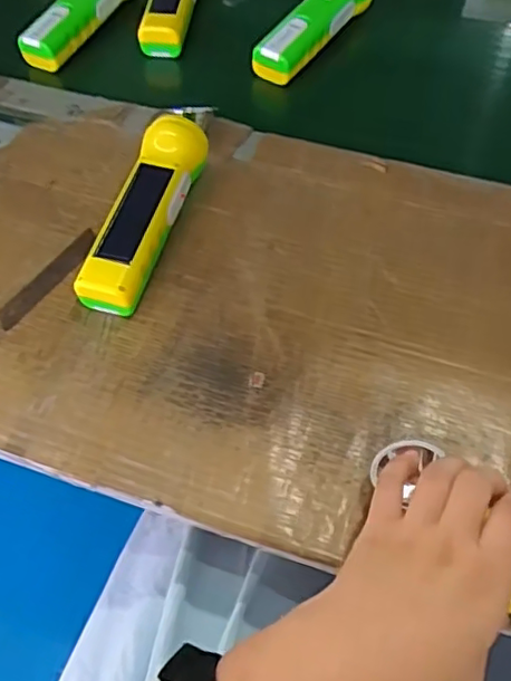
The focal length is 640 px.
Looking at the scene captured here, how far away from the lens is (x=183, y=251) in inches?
19.21

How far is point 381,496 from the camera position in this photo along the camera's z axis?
1.087ft

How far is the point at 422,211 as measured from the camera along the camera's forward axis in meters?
0.50

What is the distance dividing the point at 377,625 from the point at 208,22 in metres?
0.71

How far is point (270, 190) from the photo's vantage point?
52.0cm

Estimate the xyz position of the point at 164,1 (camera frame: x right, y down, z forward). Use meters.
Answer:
(-0.096, -0.356, 0.663)

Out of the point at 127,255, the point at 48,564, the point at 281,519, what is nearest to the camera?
the point at 281,519

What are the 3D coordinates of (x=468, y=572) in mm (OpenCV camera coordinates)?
(99, 108, 300)

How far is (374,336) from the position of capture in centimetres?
44.2

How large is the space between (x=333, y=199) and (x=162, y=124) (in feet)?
0.49

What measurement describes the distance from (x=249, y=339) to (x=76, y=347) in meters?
0.12

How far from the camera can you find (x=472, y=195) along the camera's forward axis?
1.661 ft

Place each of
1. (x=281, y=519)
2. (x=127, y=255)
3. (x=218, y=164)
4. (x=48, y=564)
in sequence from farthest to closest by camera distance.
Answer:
1. (x=48, y=564)
2. (x=218, y=164)
3. (x=127, y=255)
4. (x=281, y=519)

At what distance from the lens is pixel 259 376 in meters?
0.43

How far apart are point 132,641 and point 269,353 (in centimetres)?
21.0

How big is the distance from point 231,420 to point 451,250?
0.700ft

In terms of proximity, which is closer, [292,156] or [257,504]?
[257,504]

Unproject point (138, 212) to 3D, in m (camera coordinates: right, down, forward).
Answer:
(-0.085, -0.093, 0.462)

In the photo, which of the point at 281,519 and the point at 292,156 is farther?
the point at 292,156

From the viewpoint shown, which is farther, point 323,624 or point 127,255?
point 127,255

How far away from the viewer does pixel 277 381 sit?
0.43m

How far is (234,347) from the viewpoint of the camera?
44.3 cm

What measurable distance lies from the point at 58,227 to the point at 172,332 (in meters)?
0.15
